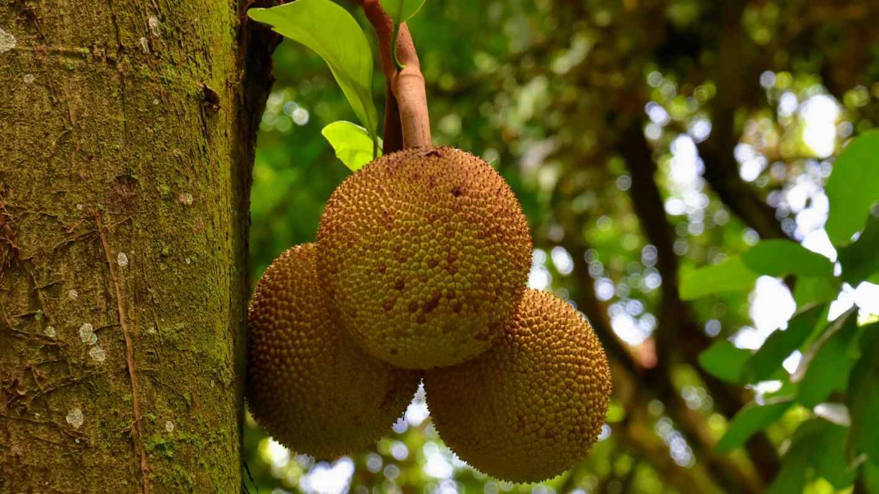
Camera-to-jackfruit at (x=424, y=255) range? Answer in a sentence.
I'd say 108.5 centimetres.
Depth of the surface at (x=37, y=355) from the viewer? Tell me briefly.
About 96.1 centimetres from the camera.
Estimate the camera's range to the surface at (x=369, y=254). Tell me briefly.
110.1 centimetres.
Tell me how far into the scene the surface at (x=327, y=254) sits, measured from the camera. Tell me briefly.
113.3 centimetres from the camera.
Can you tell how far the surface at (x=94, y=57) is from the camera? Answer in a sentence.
It's roughly 102.1 centimetres from the lens.
